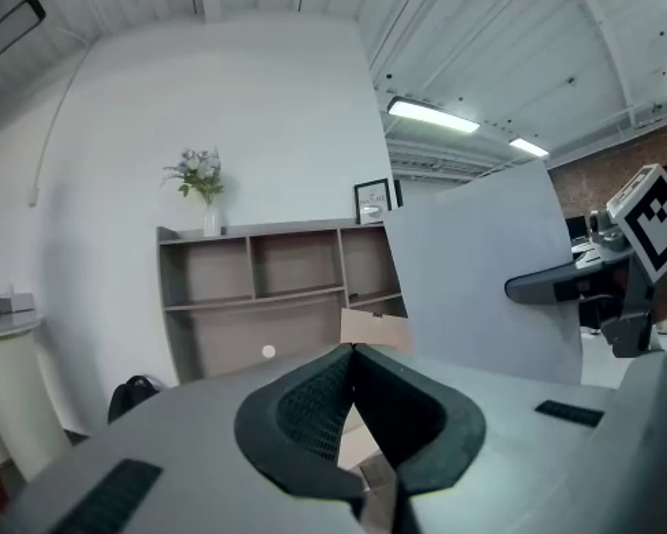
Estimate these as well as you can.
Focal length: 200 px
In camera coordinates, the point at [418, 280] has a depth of 27 cm.
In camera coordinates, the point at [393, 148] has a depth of 306 cm.
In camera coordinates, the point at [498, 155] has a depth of 346 cm.
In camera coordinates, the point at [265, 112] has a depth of 85 cm.
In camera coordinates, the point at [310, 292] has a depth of 77 cm.
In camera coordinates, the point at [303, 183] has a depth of 89 cm.
